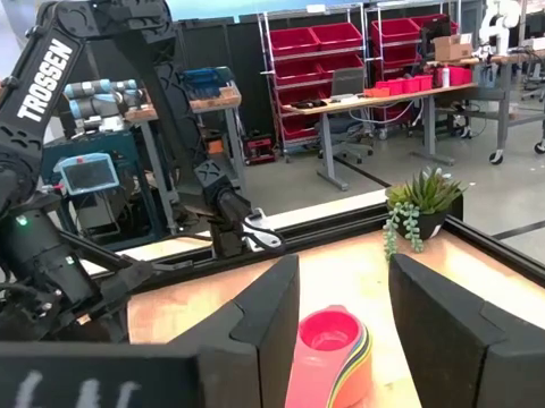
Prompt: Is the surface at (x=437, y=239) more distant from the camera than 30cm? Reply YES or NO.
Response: YES

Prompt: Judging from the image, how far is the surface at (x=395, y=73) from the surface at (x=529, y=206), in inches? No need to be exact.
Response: 86in

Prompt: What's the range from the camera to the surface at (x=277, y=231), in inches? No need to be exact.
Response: 26in

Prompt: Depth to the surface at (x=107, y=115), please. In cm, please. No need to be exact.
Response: 241cm

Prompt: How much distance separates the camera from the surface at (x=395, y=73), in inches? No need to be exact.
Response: 154in

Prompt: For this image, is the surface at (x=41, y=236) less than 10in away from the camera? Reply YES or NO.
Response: NO

